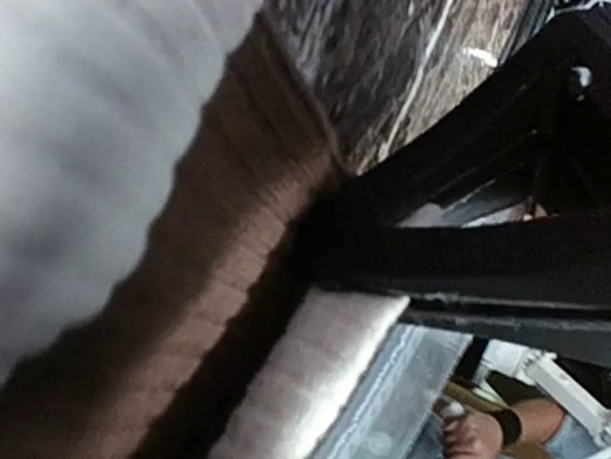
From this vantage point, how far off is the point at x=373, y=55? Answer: 123 mm
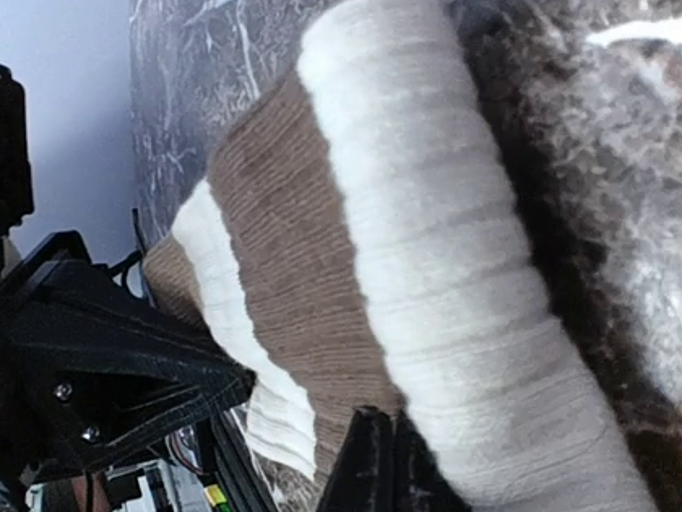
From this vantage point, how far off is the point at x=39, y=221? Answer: 504 mm
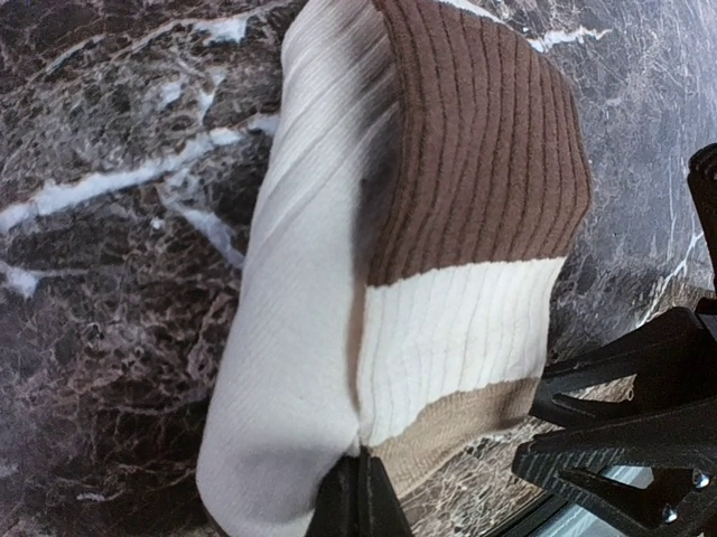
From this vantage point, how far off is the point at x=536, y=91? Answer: 79 mm
